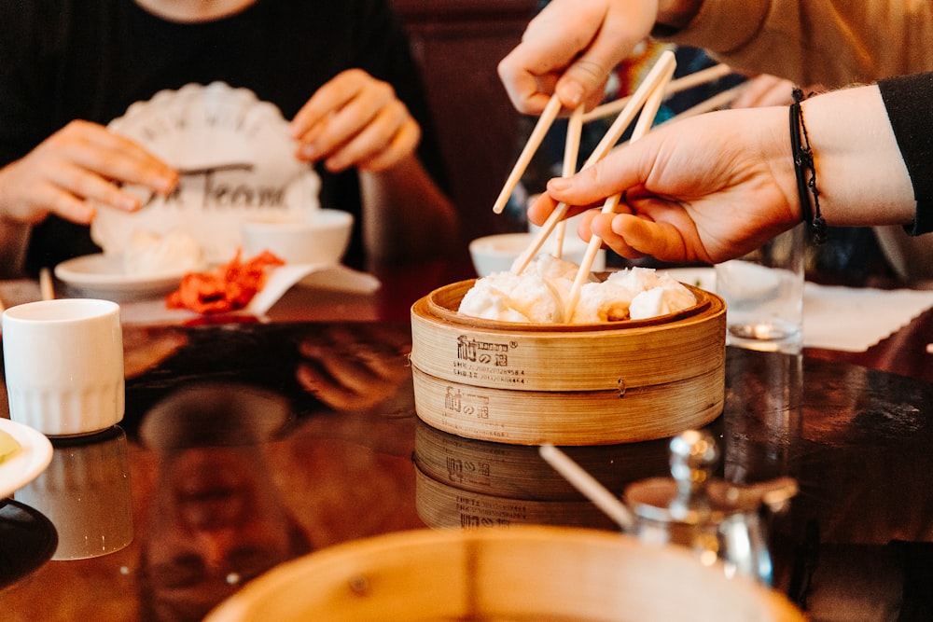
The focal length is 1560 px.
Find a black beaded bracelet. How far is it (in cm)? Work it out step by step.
Location: (803, 171)
Edge pixels: (794, 89), (818, 243)
Size in pixels = √((818 − 794)² + (243 − 89)²) = 156 px
Physical size ≈ 8.5 cm
Depth = focal length × physical size / size in pixels = 1560 × 8.5 / 156 = 85.0 cm
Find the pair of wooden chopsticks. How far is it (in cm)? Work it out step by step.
Location: (607, 145)
Edge pixels: (516, 272), (673, 54)
Size in pixels = √((673 − 516)² + (272 − 54)²) = 269 px
Physical size ≈ 15.0 cm
Depth = focal length × physical size / size in pixels = 1560 × 15.0 / 269 = 87.0 cm
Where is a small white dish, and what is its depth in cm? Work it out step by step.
Location: (114, 277)
Edge pixels: (55, 269), (177, 285)
Size in pixels = √((177 − 55)² + (285 − 269)²) = 123 px
Physical size ≈ 9.4 cm
Depth = focal length × physical size / size in pixels = 1560 × 9.4 / 123 = 119.2 cm
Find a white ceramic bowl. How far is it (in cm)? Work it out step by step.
Location: (516, 245)
Edge pixels: (469, 252), (605, 252)
Size in pixels = 605 − 469 = 136 px
Physical size ≈ 10.3 cm
Depth = focal length × physical size / size in pixels = 1560 × 10.3 / 136 = 118.1 cm
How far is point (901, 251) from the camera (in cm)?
124.3
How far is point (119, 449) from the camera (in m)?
0.78
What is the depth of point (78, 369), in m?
0.79
